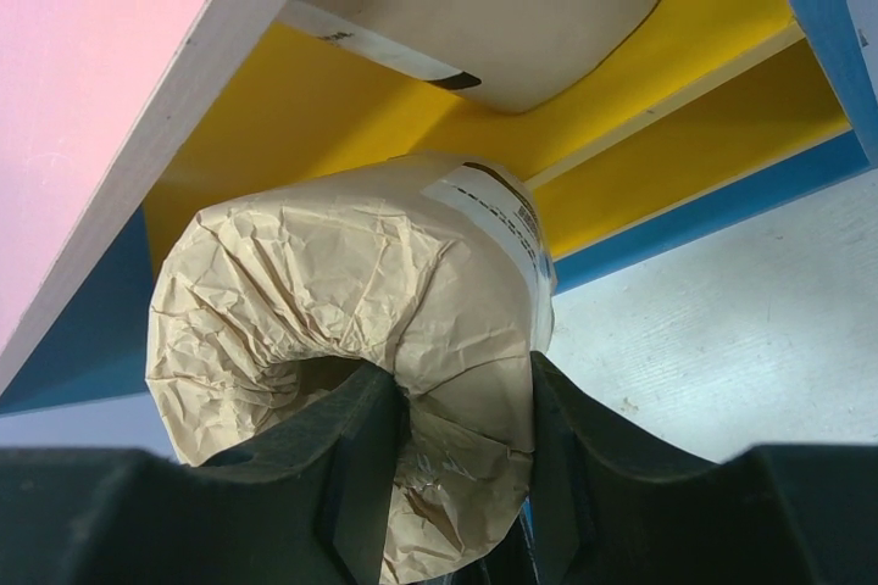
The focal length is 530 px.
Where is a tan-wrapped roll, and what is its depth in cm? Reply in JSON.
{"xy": [378, 265], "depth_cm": 11.2}
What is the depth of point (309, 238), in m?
0.11
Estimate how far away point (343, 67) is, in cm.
27.9
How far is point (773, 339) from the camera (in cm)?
39.2
